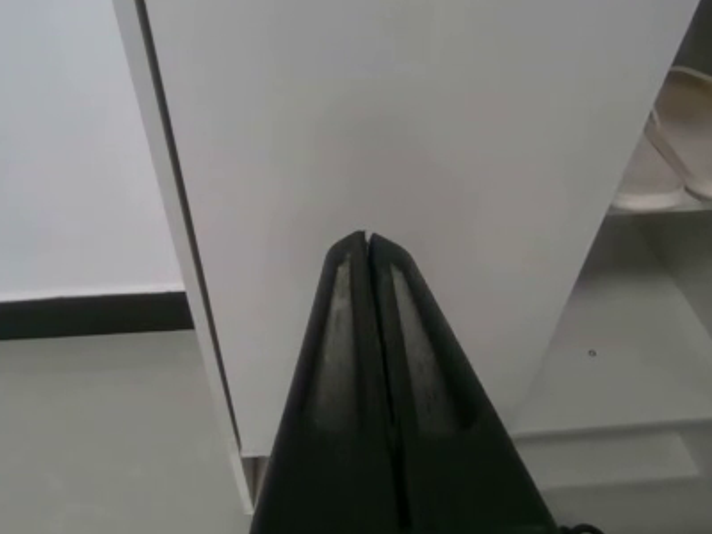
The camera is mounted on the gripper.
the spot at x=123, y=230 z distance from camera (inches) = 25.9
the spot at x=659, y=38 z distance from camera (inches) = 10.9
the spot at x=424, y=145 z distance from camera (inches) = 11.8
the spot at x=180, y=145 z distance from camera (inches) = 10.8
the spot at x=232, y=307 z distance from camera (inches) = 14.2
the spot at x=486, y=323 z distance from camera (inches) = 16.2
